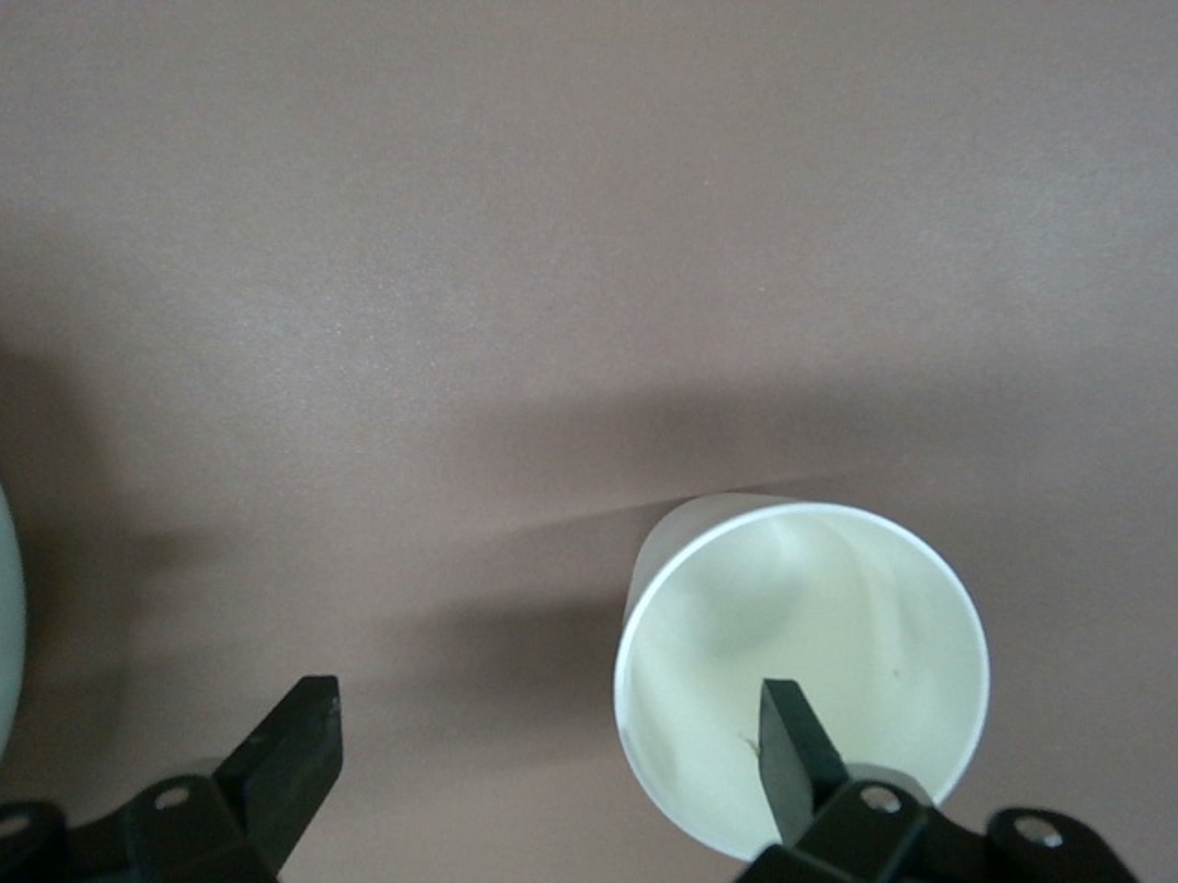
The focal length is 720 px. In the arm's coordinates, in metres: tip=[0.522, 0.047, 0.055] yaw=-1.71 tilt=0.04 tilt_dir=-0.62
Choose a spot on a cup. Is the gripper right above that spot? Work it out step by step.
Cup: at (755, 587)
Spot straight below the gripper: (558, 636)
Offset right in the picture ~ 0.063 m
Offset up in the picture ~ 0.014 m
Picture right, in the arm's axes = (cos(yaw), sin(yaw)) = (cos(-1.71), sin(-1.71)) = (-0.139, -0.990)
Picture up, in the arm's axes = (-sin(yaw), cos(yaw)) = (0.990, -0.139)
Move = offset right * picture right + offset up * picture up = 0.063 * (-0.139, -0.990) + 0.014 * (0.990, -0.139) = (0.005, -0.064) m
Goal = tip + move = (0.522, 0.047) + (0.005, -0.064) = (0.527, -0.017) m
Distance to move = sqrt(0.005**2 + (-0.064)**2) = 0.064 m
Lined up (within 0.02 m)? 0.064 >= 0.02, so no
